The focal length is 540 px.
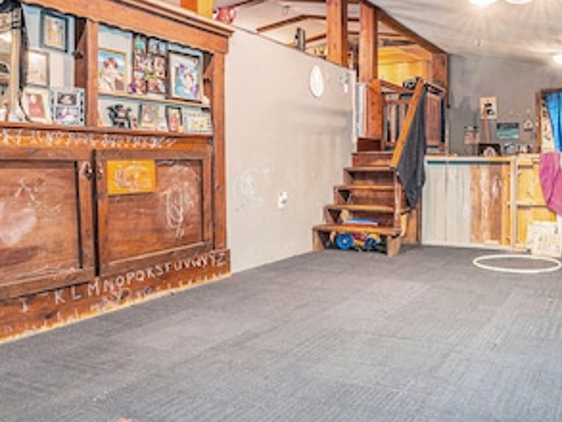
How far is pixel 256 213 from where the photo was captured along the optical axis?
546 cm

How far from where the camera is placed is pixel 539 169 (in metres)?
5.84

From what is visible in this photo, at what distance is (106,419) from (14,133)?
1.90 m

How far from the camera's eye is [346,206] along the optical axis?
6386mm

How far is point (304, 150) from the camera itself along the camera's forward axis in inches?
238

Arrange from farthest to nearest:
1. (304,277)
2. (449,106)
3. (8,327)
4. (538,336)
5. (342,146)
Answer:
(449,106), (342,146), (304,277), (8,327), (538,336)

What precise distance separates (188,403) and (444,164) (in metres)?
5.13

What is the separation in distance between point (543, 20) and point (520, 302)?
348cm

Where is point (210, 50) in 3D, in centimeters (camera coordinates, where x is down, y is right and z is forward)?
(-140, -57, 476)

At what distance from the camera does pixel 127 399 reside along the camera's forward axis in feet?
8.45

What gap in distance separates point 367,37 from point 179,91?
320cm

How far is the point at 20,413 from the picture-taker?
255 cm

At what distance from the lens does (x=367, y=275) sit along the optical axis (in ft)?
16.1

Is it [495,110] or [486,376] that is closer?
[486,376]

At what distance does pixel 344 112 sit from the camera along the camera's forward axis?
22.0 feet

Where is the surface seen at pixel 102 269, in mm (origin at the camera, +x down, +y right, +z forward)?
(367, -1143, 4081)

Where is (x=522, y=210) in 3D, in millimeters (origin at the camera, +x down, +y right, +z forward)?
(2, 2952, 6097)

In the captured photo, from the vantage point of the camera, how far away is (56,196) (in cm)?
379

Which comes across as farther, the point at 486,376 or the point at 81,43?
the point at 81,43

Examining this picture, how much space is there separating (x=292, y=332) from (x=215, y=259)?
1755 mm

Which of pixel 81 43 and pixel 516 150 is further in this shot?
pixel 516 150

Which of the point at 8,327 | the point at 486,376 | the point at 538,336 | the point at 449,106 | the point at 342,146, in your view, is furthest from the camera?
the point at 449,106

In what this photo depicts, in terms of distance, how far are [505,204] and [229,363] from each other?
4568 millimetres
